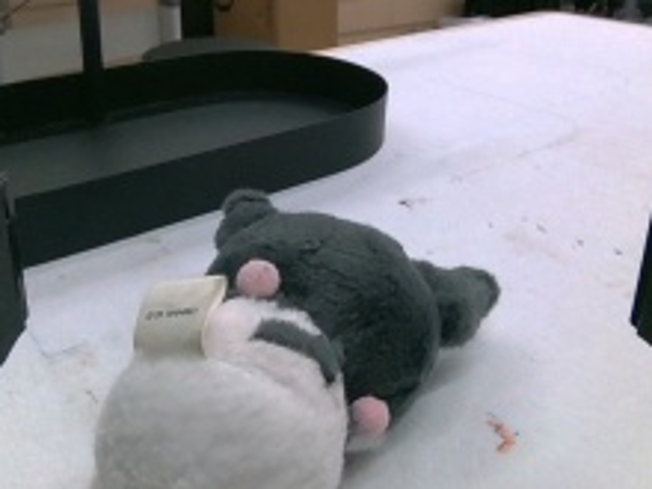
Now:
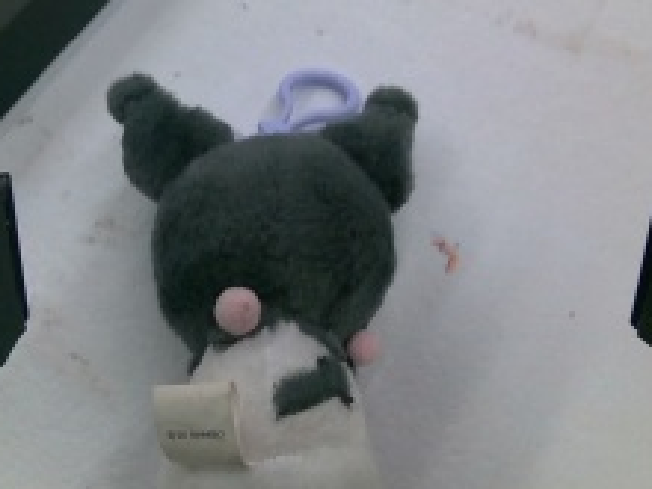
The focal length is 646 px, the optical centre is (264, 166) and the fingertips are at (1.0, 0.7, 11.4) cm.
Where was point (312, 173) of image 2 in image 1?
[369, 231]
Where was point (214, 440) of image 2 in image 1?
[185, 316]
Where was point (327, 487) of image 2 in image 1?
[272, 412]
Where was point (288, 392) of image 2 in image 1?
[272, 327]
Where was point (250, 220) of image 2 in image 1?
[300, 234]
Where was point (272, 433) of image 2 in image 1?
[239, 344]
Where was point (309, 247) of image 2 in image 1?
[344, 268]
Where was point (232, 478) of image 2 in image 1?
[184, 362]
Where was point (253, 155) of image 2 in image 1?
[322, 213]
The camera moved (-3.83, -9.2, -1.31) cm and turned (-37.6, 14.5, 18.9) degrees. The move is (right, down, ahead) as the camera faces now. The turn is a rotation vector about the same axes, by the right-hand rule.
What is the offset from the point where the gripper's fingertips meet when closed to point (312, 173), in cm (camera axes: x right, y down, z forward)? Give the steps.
Match in image 1: (369, 231)
Lens distortion: small
Corrected for the turn = (369, 231) rotated by (37.6, -14.5, -18.9) degrees = (142, -244)
Shift in y = -244 − 173 = -417 px
Pixels from centre = -244 − 166 = -410 px
Depth = (focal length × move down − pixels from centre × move ahead) / shift = (646 × (-9.2) − (-410) × (-1.31)) / (-417) = (-5943.2 − 537.1) / (-417) = -6480.3 / (-417) = 15.5 cm
Right of the camera = (x − centre x) × depth / focal length = (312 − 264) × 15.5 / 646 = 1.2 cm
Down from the camera = (y − centre y) × depth / focal length = (173 − 166) × 15.5 / 646 = 0.2 cm
Offset = (right, down, depth) − fingertips = (1.2, 0.2, 15.5) − (1.0, 0.7, 11.4) = (0.2, -0.5, 4.1) cm
Between the fingers? no
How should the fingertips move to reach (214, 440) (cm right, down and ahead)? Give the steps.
Match in image 1: (185, 316)
Lens distortion: small
Corrected for the turn = (185, 316) rotated by (37.6, -14.5, -18.9) degrees = (-19, -75)
Shift in y = -75 − 440 = -515 px
Pixels from centre = -75 − 166 = -241 px
Depth = (focal length × move down − pixels from centre × move ahead) / shift = (646 × (-9.2) − (-241) × (-1.31)) / (-515) = (-5943.2 − 315.71) / (-515) = -6258.91 / (-515) = 12.2 cm
Right of the camera = (x − centre x) × depth / focal length = (214 − 264) × 12.2 / 646 = -0.9 cm
Down from the camera = (y − centre y) × depth / focal length = (440 − 166) × 12.2 / 646 = 5.2 cm
Offset = (right, down, depth) − fingertips = (-0.9, 5.2, 12.2) − (1.0, 0.7, 11.4) = (-1.9, 4.5, 0.8) cm
Between the fingers? no
